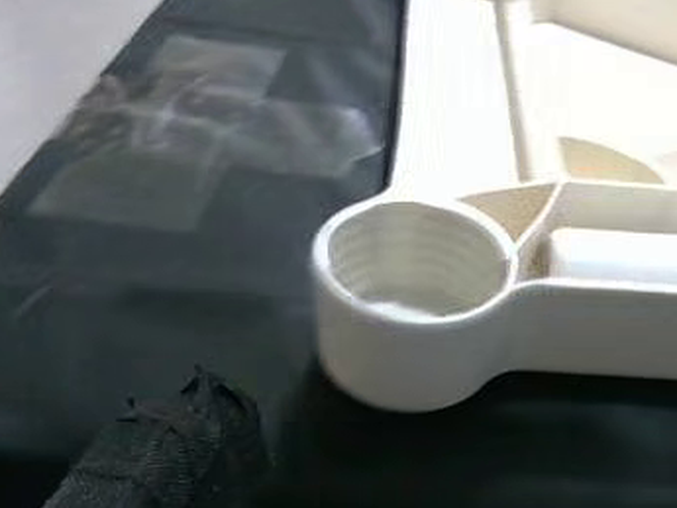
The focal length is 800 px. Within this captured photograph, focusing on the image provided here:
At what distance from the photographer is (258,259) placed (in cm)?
24.3

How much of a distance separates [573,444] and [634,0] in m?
0.207

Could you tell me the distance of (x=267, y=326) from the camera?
0.218 m

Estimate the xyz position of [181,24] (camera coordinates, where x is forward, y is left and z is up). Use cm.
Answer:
(36.8, 6.6, 9.9)

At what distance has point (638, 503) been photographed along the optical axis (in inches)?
6.13

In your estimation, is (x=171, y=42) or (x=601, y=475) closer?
(x=601, y=475)

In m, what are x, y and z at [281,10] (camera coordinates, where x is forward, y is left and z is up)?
(0.370, 0.024, 0.107)

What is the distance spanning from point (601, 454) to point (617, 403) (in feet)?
0.052

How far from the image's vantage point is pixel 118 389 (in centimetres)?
20.2

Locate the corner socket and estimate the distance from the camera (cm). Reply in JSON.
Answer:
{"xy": [415, 267], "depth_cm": 18.4}

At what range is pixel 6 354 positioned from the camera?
0.213 metres

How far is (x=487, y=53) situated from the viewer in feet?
0.968

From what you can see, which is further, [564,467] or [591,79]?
[591,79]

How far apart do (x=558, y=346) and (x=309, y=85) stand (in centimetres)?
18.2

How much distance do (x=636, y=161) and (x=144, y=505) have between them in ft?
0.608

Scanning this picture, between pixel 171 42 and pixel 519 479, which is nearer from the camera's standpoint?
pixel 519 479

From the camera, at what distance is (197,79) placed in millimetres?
328

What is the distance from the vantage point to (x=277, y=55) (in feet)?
1.115
